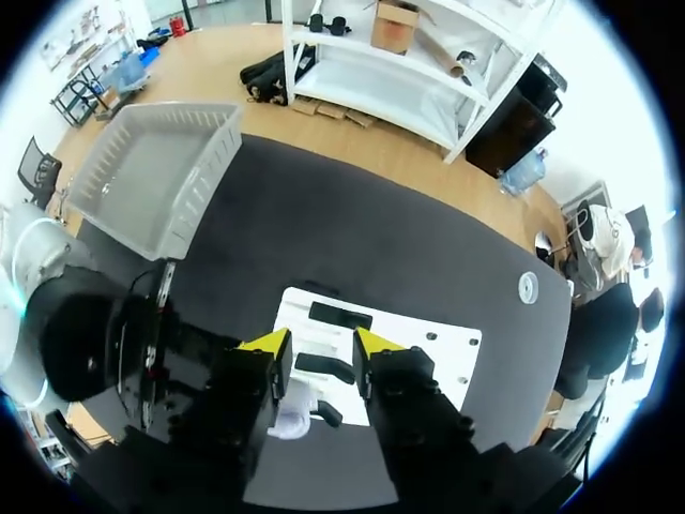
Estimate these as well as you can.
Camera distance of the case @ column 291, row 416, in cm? 9.4 cm
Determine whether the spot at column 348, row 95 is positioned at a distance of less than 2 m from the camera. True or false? true
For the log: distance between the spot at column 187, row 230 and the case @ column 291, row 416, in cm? 26.2 cm
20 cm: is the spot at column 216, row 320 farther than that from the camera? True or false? true
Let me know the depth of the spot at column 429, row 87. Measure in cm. 123.0 cm
